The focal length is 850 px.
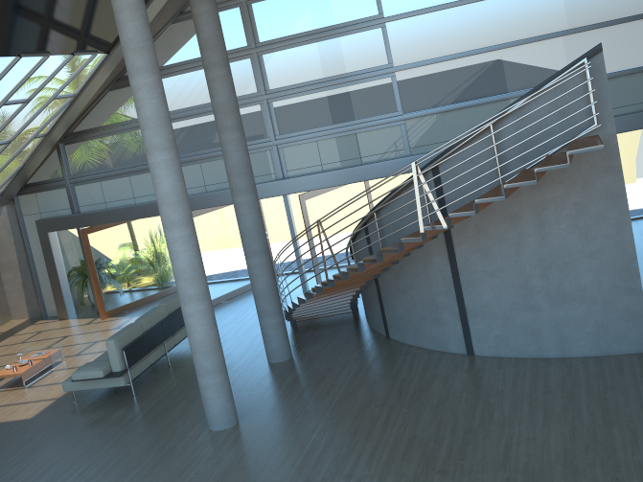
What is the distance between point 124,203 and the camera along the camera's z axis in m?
17.5

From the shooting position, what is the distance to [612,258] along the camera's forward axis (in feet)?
33.2

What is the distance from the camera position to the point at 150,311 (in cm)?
1339

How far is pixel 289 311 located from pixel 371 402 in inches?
111

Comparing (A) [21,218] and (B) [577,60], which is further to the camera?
(A) [21,218]

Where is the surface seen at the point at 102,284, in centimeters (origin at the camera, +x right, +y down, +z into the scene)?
(-464, 91, 1782)

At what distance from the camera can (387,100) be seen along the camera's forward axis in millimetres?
15461

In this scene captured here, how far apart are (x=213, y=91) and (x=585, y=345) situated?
19.6 ft

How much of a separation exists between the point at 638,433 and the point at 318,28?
9.59m

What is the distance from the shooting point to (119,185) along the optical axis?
17.4 meters

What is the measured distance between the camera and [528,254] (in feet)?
34.3

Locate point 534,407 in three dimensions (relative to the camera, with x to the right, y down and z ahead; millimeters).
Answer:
(2265, 1774, 9348)

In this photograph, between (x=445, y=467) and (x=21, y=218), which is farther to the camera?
(x=21, y=218)

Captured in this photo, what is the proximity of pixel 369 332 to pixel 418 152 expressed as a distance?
3941mm

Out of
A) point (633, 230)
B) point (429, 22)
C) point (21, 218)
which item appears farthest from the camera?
point (21, 218)

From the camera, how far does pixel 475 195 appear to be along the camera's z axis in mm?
10621

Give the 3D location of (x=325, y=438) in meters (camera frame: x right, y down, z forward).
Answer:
(0.04, 2.19, 9.61)

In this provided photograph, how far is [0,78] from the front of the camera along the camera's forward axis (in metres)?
12.7

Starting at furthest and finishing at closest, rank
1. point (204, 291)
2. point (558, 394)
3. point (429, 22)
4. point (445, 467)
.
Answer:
point (429, 22), point (204, 291), point (558, 394), point (445, 467)

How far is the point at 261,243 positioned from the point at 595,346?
4718 mm

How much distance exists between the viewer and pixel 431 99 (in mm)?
15326

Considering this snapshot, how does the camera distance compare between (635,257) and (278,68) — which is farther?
(278,68)

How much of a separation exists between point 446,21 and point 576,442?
346 inches
